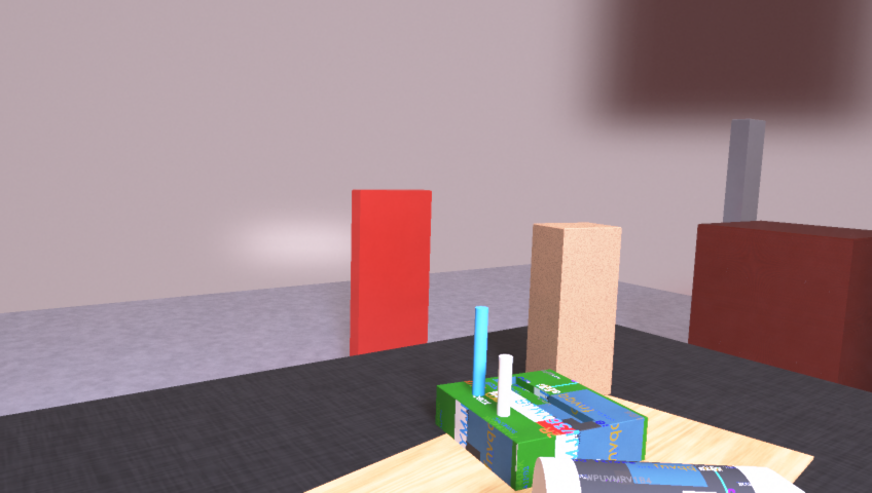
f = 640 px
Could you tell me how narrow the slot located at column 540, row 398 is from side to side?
2 centimeters
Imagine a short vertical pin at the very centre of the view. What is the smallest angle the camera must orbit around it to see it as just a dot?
83 deg
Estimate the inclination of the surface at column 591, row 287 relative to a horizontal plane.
90 deg
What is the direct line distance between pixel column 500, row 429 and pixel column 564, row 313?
16 centimeters
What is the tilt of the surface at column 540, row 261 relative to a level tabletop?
90 deg
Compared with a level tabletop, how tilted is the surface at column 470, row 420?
90 deg
